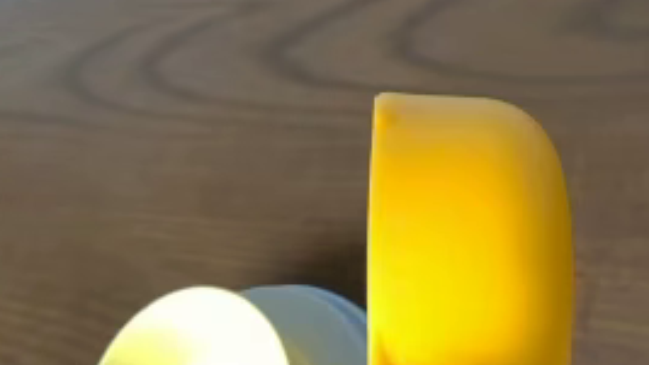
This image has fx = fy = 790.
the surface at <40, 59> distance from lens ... 65.1 cm
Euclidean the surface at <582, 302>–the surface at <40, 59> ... 48.3 cm
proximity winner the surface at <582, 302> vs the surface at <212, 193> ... The surface at <582, 302>
